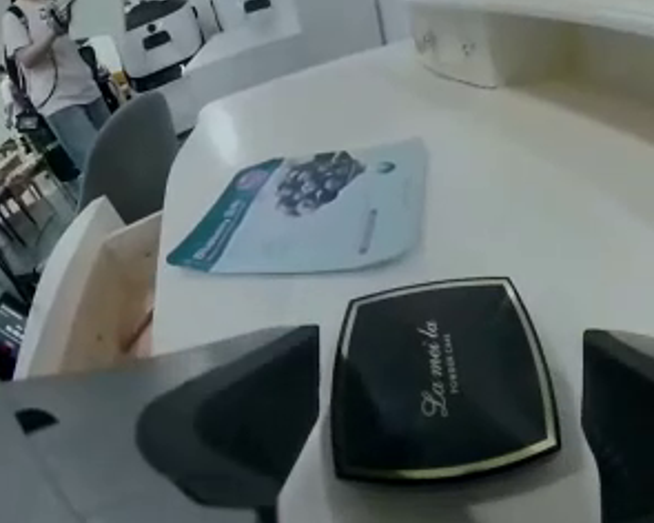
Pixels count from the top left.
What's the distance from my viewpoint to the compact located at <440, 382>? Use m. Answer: 0.099
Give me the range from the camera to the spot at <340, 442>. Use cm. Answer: 9.9
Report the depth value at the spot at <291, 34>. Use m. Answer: 0.846
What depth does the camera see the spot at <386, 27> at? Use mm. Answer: 840
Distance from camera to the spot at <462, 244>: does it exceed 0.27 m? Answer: No
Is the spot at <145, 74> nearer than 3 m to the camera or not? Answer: Yes
